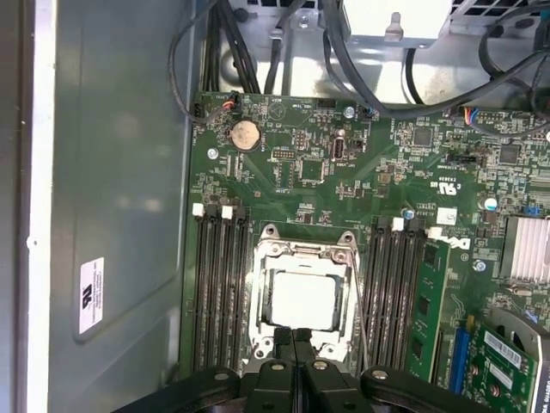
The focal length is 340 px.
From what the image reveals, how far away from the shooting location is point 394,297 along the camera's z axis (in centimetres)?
24.1

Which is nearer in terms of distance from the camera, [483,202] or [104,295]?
[104,295]

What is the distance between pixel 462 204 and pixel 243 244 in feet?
0.512

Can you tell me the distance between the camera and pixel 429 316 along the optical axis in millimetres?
218

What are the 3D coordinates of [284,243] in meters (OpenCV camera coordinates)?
(0.008, 0.023, 0.244)

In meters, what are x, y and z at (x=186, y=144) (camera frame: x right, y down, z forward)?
(-0.061, -0.047, 0.242)

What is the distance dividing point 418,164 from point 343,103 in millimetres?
67

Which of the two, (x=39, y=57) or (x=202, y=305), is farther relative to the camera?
(x=202, y=305)

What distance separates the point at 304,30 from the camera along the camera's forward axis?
249 millimetres

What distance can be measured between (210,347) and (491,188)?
0.232 m

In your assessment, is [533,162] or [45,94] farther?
[533,162]

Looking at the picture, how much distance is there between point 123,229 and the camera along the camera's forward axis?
169 mm

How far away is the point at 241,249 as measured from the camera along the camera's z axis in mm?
250

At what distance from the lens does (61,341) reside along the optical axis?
0.128 m

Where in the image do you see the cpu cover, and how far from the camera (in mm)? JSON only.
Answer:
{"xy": [305, 254], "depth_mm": 242}

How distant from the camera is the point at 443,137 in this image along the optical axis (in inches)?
9.16

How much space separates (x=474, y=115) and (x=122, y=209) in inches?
8.46

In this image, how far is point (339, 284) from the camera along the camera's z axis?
241 millimetres
